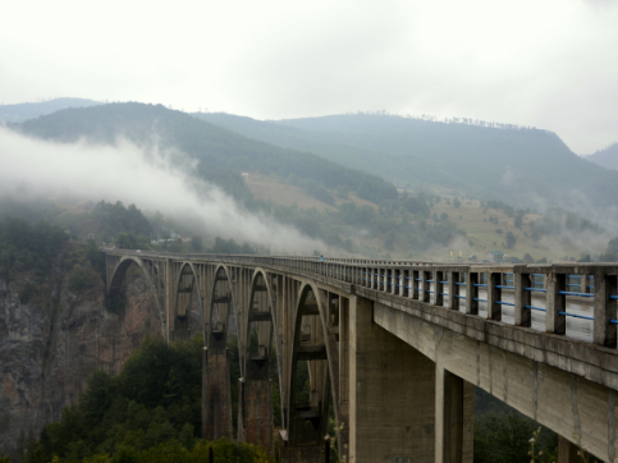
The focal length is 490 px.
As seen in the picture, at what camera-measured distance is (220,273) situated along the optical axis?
138 feet

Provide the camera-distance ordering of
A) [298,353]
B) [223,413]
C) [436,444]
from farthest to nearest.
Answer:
[223,413]
[298,353]
[436,444]

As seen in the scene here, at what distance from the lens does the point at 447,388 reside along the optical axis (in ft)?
29.5

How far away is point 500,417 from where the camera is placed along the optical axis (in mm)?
57431

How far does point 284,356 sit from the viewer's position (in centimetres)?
2585

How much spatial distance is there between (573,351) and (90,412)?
58969 mm

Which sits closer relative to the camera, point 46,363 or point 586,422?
point 586,422

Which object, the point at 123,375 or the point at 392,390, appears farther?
the point at 123,375

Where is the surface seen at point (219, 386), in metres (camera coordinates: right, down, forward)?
(-8.82, 15.43, 49.19)

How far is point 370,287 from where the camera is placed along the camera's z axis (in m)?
14.5

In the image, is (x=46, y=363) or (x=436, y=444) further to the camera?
(x=46, y=363)

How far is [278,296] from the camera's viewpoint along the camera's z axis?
2909 cm

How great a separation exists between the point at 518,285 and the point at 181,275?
49.3 meters

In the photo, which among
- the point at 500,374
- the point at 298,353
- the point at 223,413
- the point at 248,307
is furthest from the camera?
the point at 223,413

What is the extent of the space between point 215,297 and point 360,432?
3189cm

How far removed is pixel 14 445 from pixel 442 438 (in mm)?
82598

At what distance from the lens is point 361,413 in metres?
13.5

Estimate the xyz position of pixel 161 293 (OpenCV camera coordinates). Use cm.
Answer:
(-1799, 767, 6145)

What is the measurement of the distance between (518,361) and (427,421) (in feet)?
25.6

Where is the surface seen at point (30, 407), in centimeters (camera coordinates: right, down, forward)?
(-4226, 2679, 7695)

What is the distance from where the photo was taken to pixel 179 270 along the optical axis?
52482mm

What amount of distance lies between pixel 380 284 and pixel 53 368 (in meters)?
81.2

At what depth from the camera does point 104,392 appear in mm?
56269
